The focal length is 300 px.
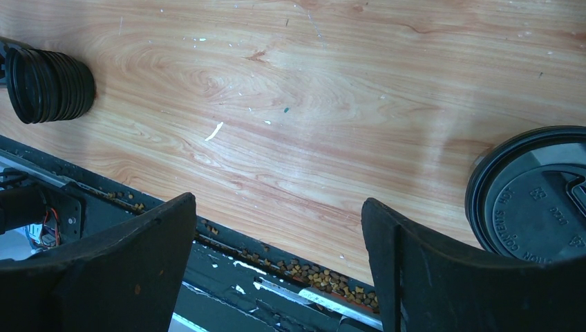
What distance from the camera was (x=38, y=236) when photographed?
51.3cm

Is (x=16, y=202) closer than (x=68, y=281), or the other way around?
(x=68, y=281)

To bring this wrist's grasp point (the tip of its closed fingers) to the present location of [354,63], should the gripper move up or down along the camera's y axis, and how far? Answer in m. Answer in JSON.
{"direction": "up", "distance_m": 0.114}

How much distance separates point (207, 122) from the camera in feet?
1.160

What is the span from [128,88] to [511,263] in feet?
1.440

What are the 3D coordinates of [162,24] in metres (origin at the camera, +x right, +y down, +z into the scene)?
(-0.156, -0.170, 0.359)

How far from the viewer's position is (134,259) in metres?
0.091

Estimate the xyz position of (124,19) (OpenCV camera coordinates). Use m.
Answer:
(-0.213, -0.186, 0.379)

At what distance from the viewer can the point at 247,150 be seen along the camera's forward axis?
0.339 metres

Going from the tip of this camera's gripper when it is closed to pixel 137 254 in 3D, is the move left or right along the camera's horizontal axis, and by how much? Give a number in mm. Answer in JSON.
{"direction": "left", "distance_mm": 42}

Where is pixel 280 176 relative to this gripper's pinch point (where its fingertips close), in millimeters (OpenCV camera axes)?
(-5, -4, 179)

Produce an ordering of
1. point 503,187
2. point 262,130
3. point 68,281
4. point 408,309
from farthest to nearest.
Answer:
point 262,130 → point 503,187 → point 408,309 → point 68,281

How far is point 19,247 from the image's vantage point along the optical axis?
0.545 meters

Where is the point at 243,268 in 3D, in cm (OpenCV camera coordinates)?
(-5.7, 12.9, 36.5)

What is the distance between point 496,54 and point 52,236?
0.667 metres

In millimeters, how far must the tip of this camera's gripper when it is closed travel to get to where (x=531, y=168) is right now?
136

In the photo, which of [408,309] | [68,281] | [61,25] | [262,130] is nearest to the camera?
[68,281]

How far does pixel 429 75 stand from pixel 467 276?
0.242 metres

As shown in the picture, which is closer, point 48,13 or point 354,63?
point 354,63

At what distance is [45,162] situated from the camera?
51.0 centimetres

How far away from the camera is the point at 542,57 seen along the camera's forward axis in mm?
230

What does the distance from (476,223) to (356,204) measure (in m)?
0.131

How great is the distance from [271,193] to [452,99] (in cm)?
20.1

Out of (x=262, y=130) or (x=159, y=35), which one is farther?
(x=159, y=35)

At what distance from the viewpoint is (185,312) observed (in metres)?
0.407

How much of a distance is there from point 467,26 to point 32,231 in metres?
0.702

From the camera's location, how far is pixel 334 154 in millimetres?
302
